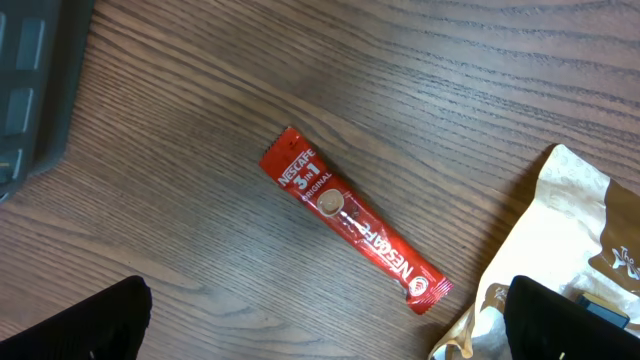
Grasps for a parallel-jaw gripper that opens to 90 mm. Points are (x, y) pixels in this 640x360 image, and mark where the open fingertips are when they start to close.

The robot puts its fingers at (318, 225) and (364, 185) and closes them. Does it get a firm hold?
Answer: Yes

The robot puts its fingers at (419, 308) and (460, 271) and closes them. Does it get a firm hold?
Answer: No

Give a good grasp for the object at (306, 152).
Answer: [[333, 236], [374, 195]]

